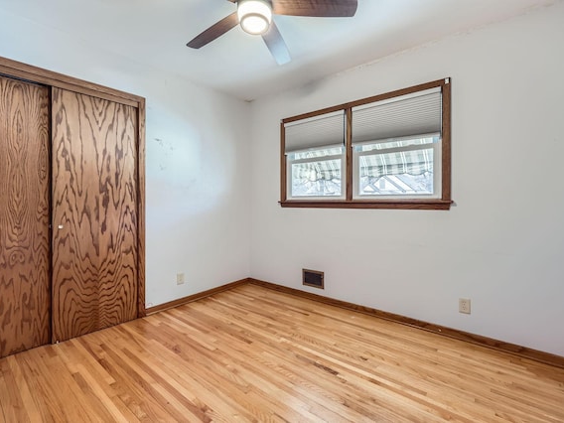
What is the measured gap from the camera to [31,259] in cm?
224

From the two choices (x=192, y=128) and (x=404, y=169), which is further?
(x=192, y=128)

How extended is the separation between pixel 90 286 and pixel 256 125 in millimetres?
2638

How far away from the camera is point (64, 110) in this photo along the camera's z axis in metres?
2.34

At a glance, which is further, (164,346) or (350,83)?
(350,83)

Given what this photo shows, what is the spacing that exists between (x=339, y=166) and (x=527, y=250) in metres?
1.80

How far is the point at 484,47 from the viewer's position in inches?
84.5

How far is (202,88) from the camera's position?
132 inches

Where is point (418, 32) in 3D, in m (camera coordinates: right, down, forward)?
(1.12, -1.47, 2.25)

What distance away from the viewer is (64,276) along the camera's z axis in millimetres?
2371

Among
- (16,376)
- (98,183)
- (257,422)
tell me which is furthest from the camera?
(98,183)

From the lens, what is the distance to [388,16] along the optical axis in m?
2.06

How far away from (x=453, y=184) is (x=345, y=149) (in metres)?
1.12

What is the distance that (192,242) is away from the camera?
129 inches

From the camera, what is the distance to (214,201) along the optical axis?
3.51 m

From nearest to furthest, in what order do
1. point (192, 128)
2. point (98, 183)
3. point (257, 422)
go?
point (257, 422)
point (98, 183)
point (192, 128)

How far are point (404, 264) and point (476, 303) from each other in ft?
2.01

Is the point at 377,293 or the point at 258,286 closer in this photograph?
the point at 377,293

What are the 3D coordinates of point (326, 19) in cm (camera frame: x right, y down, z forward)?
(33, -144, 209)

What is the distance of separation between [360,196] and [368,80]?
1.16m

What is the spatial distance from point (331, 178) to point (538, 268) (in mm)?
1951

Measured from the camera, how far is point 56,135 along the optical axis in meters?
2.30

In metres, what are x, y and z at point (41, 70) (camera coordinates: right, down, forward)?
(-1.84, -1.09, 2.21)
